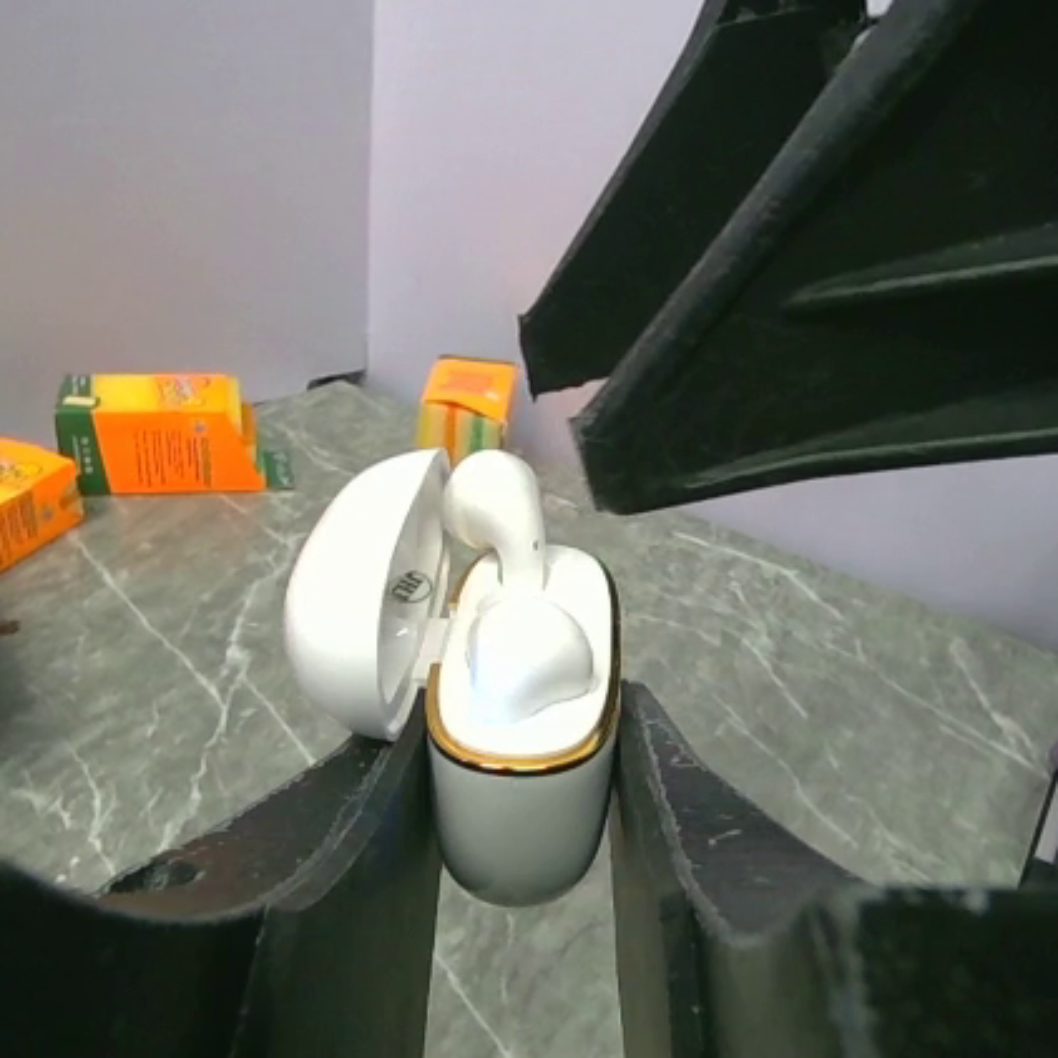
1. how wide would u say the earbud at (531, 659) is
That'd be about 1.4 cm.
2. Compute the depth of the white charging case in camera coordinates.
10.5 cm, roughly.
